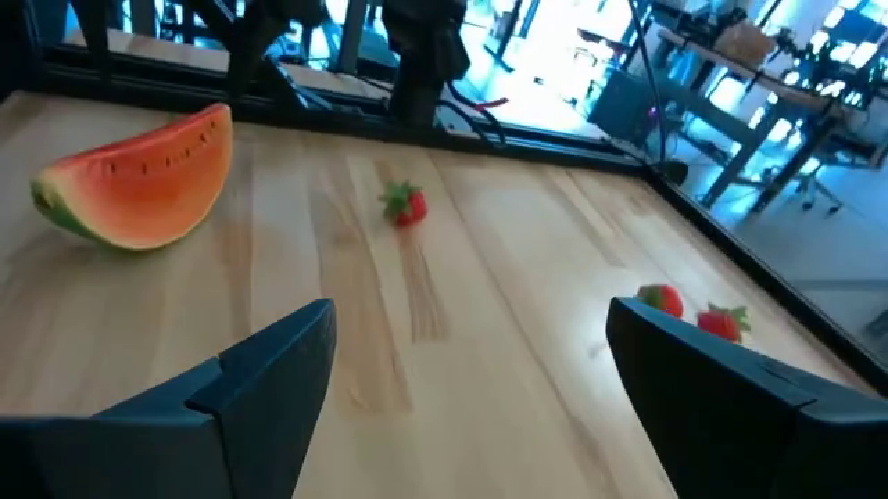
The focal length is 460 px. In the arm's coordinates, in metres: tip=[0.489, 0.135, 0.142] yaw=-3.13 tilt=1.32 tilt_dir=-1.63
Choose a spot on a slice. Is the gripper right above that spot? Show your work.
Slice: pixel (139, 180)
Going straight down, the gripper lands: below the image
Offset right in the image ~ -0.167 m
Offset up in the image ~ 0.152 m
Image right, in the arm's axes = (cos(yaw), sin(yaw)) = (cos(-3.13), sin(-3.13)) = (-1.000, -0.012)
Image up, in the arm's axes = (-sin(yaw), cos(yaw)) = (0.012, -1.000)
Move = offset right * image right + offset up * image up = -0.167 * (-1.000, -0.012) + 0.152 * (0.012, -1.000) = (0.169, -0.150) m
Target = tip + move = (0.489, 0.135) + (0.169, -0.150) = (0.658, -0.015) m
Distance to move = sqrt(0.169**2 + (-0.150)**2) = 0.226 m
Lined up (within 0.02 m)? 0.226 >= 0.02, so no
